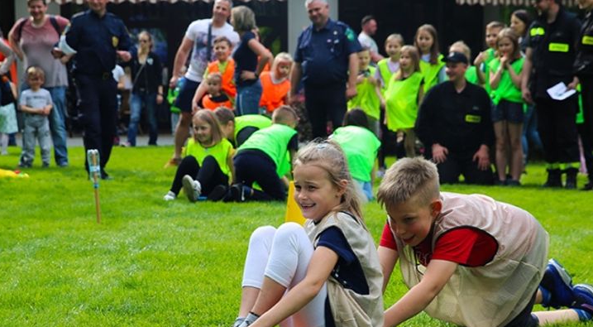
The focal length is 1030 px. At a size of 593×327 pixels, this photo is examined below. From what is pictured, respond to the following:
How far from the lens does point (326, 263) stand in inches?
178

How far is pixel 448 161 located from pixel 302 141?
731 centimetres

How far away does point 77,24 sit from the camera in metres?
12.5

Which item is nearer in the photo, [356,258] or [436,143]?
[356,258]

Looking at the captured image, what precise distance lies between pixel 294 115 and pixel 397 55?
434 centimetres

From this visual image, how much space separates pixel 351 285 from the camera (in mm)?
4639

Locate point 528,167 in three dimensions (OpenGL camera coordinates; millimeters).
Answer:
(3540, -66, -15986)

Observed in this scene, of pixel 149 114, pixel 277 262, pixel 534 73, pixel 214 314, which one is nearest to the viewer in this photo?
pixel 277 262

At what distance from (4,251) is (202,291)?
2.14 m

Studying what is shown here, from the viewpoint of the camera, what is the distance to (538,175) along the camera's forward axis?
1456cm

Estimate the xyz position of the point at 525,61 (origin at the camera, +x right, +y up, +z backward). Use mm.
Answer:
(2843, 1262, -13021)

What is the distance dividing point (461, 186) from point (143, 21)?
48.2ft

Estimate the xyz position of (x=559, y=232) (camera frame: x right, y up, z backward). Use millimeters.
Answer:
(2189, -574, -8700)

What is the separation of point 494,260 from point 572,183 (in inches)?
312

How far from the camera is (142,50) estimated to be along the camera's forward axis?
19770 mm

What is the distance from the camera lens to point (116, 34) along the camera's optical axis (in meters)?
12.7

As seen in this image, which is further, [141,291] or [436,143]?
[436,143]

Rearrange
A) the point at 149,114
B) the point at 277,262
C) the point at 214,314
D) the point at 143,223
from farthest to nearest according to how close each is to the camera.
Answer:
the point at 149,114 → the point at 143,223 → the point at 214,314 → the point at 277,262

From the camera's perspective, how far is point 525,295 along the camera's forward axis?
5104 mm

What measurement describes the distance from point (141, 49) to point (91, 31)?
7.25 metres

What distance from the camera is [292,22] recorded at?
980 inches

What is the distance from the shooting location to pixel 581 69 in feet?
39.8

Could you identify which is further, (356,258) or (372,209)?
(372,209)
